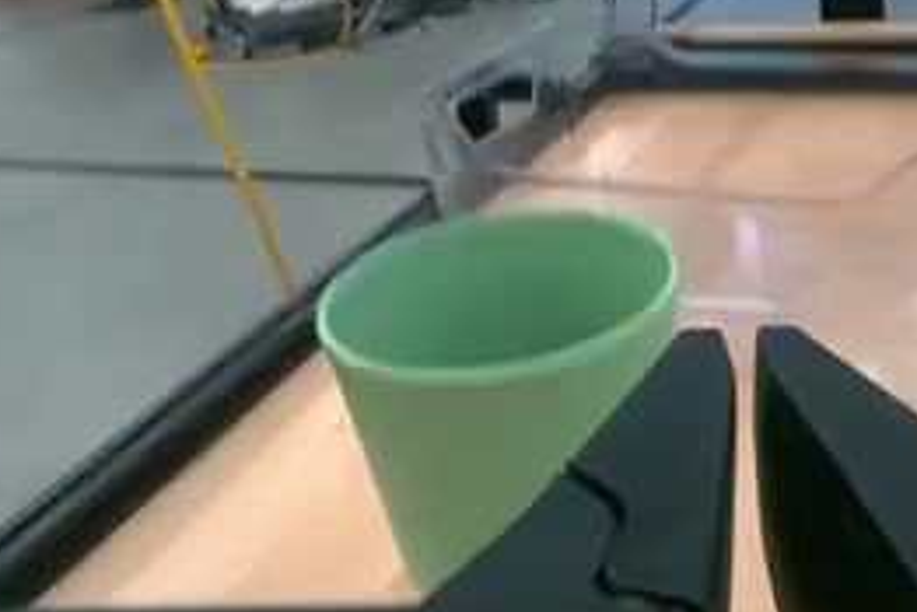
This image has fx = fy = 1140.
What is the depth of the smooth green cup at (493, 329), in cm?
29.8
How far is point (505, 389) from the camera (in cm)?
24.8
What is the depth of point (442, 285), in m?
0.313
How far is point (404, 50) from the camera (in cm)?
432.4
